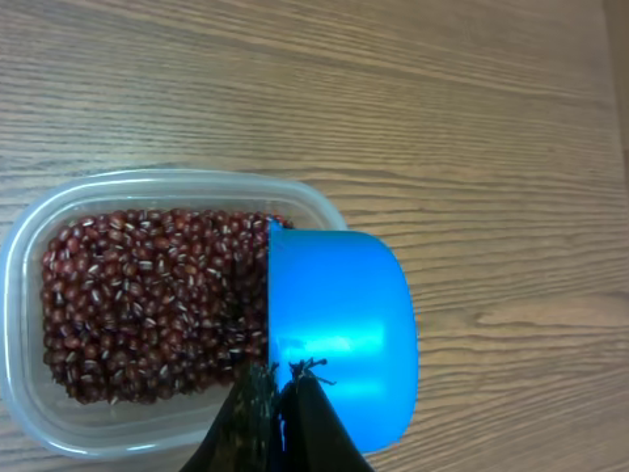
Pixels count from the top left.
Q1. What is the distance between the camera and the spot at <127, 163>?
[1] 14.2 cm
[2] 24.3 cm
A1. 2

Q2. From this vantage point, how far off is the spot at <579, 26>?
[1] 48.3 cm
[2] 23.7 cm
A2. 1

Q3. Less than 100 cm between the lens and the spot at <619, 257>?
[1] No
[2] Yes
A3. 2

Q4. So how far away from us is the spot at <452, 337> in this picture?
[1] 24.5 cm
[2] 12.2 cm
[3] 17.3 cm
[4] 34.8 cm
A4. 4

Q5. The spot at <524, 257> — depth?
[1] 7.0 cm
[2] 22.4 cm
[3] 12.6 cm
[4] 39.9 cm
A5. 4

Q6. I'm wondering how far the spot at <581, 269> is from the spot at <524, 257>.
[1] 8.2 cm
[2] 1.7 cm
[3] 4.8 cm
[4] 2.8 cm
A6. 1

